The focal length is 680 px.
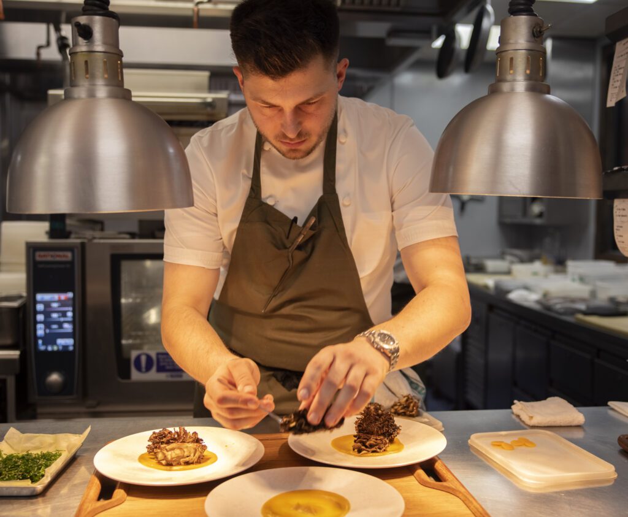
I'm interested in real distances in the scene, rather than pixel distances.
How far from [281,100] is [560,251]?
4757 millimetres

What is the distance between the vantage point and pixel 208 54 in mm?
3697

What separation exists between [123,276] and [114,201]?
5.95 feet

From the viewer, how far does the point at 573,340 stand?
348 centimetres

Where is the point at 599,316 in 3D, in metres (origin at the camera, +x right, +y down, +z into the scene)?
(1.42, 0.29, 3.37)

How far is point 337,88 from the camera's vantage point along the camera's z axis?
5.26 ft

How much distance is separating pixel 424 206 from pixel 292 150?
14.9 inches

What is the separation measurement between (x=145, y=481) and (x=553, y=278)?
4107 mm

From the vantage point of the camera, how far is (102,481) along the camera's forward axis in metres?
1.25

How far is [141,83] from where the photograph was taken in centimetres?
310

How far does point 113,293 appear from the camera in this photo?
9.09 feet

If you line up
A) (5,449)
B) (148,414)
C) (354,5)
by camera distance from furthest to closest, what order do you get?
(148,414) > (354,5) > (5,449)

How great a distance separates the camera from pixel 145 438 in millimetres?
1376

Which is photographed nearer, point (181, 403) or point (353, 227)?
point (353, 227)

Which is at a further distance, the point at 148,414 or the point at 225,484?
the point at 148,414

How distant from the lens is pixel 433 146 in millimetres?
6262

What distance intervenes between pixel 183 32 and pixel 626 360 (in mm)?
2741

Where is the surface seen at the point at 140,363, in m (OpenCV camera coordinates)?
(-0.71, 0.43, 2.79)

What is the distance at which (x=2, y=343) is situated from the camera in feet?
9.02

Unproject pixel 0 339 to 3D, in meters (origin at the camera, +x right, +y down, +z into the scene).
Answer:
(-1.27, 0.33, 2.75)

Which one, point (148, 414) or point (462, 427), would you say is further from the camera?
point (148, 414)

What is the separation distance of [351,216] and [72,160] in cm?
90

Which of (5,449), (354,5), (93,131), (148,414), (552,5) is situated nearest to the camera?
(93,131)
